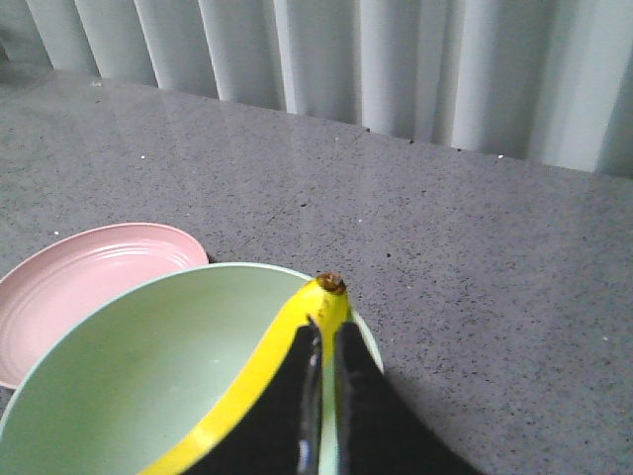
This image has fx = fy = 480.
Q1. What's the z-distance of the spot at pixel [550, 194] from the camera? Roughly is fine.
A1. ~54 cm

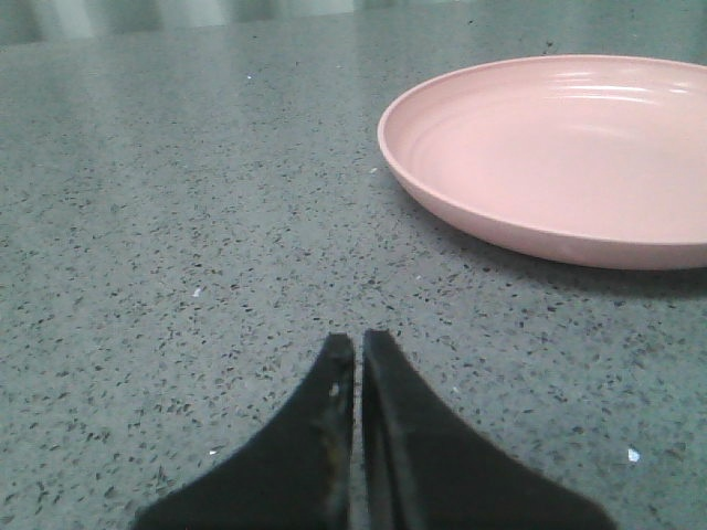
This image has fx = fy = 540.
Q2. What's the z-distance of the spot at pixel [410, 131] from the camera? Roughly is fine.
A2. ~30 cm

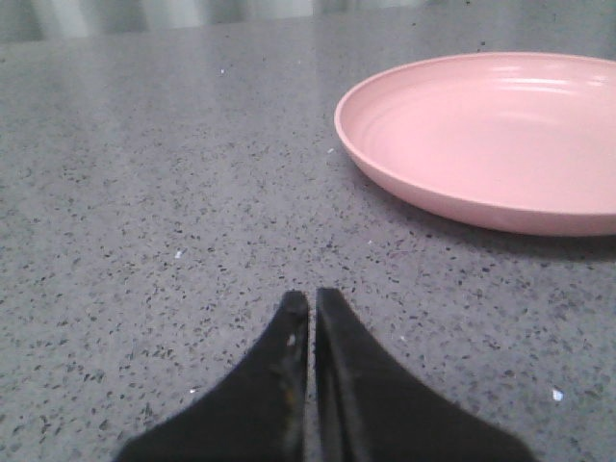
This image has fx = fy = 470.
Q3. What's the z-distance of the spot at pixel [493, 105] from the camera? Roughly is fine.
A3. ~32 cm

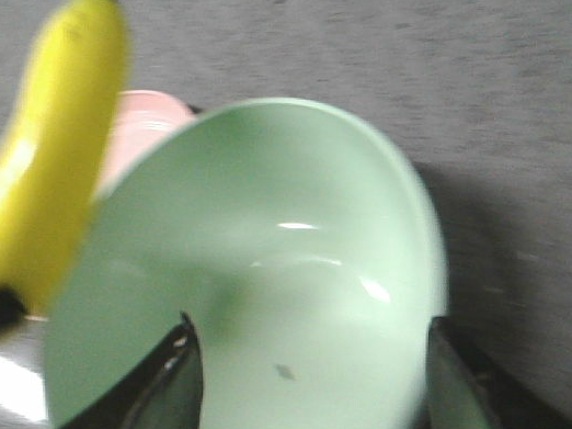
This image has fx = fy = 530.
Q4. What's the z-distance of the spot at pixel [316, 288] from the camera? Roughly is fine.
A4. ~30 cm

